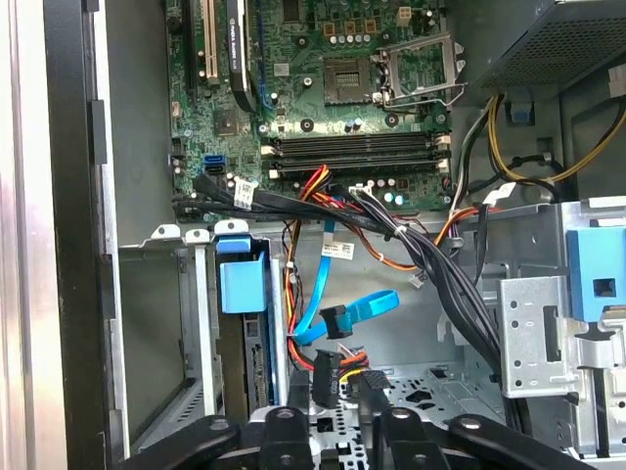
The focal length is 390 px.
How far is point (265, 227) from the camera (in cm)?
34.7
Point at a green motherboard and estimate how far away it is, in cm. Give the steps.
Location: (320, 66)
Endpoints: (171, 106), (445, 106)
Apparent span = 445 - 171 = 274 px
True span: about 24.2 cm
Depth = focal length * true span / apparent span = 390 * 24.2 / 274 = 34.4 cm
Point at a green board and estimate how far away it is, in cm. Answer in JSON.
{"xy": [294, 53], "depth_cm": 34.7}
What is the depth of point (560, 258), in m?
0.20
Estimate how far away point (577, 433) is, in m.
0.20
